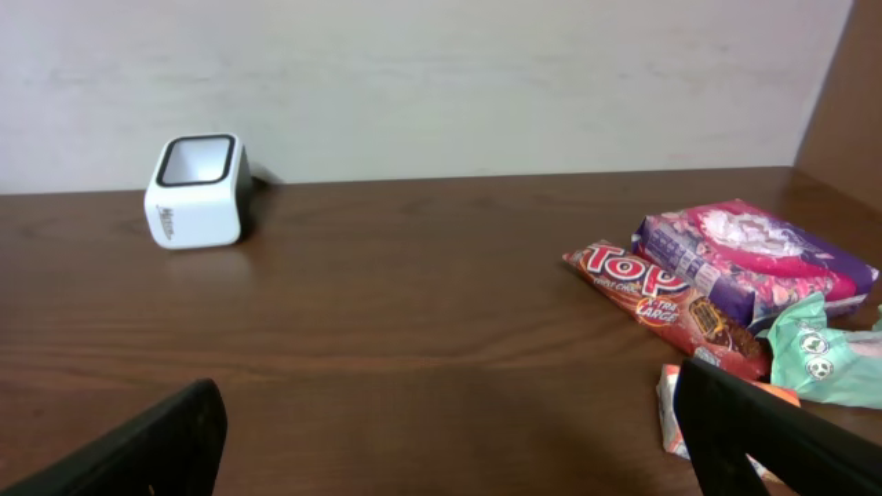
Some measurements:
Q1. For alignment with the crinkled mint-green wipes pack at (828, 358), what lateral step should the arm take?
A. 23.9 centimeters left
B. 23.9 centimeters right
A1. B

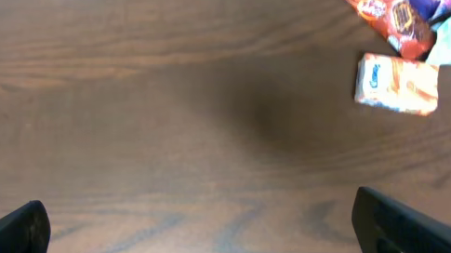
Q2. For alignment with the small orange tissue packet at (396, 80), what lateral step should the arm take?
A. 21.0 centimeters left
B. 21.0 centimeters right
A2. B

